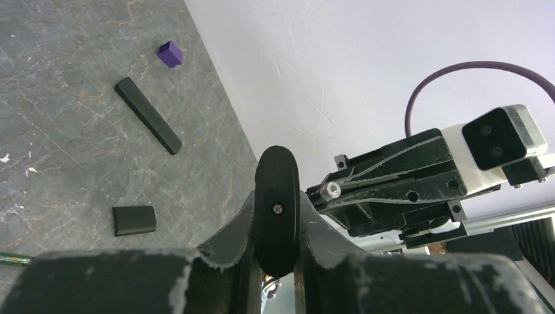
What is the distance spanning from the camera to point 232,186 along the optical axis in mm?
694

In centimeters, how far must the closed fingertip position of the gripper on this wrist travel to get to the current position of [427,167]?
13.9

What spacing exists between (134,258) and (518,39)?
95.0 cm

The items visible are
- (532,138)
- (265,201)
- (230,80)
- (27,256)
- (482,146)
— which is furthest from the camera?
(230,80)

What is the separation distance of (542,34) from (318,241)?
0.928m

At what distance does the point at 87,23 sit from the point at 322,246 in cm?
53.3

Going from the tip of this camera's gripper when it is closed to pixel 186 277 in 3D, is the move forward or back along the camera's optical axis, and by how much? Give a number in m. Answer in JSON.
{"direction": "back", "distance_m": 0.115}

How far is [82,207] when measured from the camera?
0.341m

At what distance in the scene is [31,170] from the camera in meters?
0.303

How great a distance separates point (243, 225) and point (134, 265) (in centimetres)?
6.2

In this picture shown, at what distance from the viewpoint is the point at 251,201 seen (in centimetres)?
12.1

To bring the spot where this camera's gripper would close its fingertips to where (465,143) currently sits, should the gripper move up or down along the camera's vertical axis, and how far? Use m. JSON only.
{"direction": "up", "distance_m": 0.031}

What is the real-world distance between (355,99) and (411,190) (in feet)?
2.107

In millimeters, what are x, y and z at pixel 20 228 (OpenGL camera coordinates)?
(-260, -70, -278)

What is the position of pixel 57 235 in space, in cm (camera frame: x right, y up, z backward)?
(-24.6, -8.5, -30.7)

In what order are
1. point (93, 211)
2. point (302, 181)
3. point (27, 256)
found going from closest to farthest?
point (27, 256) < point (93, 211) < point (302, 181)

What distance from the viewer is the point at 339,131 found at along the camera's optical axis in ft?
2.810

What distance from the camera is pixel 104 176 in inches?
15.02

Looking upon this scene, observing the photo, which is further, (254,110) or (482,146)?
(254,110)

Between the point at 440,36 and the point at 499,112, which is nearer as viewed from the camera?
the point at 499,112

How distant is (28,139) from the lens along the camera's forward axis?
310 millimetres

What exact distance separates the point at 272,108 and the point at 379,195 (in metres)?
0.692

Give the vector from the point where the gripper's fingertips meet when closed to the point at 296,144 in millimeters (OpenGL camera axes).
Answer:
(46, 62, -744)

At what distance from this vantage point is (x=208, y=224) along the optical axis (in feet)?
1.839

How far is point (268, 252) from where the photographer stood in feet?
0.300

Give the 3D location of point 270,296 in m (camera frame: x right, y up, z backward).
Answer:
(-0.028, -0.338, -0.690)

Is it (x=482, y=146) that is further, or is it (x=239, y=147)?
(x=239, y=147)
